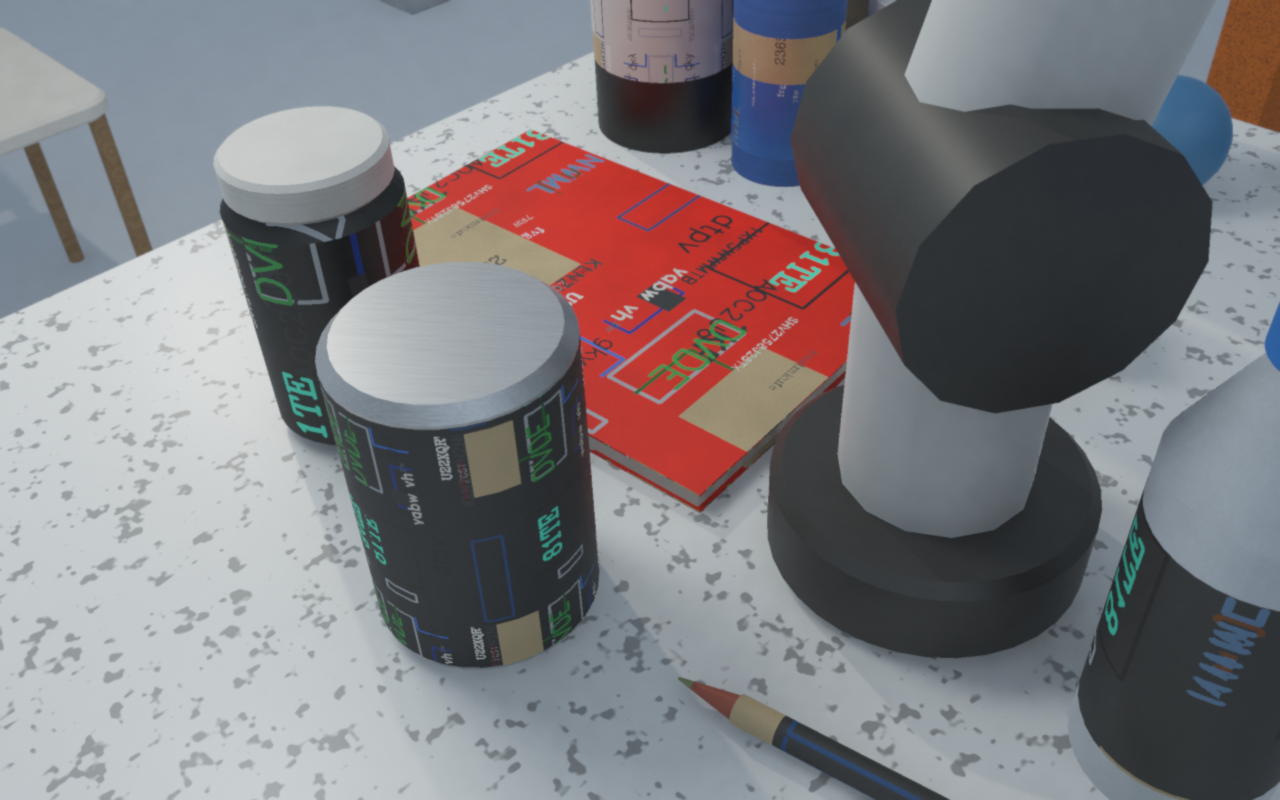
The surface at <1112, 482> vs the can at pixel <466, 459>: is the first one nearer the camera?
No.

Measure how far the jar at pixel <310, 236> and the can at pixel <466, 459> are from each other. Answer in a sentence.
The jar at pixel <310, 236> and the can at pixel <466, 459> are 123 millimetres apart.

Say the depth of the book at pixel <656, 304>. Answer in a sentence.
The distance from the camera to the book at pixel <656, 304> is 512 millimetres.

